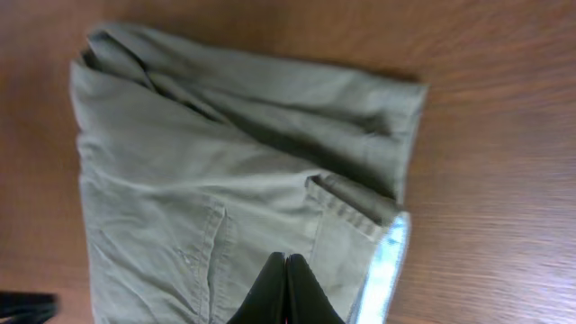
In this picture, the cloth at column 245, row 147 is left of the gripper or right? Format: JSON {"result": "left"}
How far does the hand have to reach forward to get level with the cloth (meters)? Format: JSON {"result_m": 0.127}
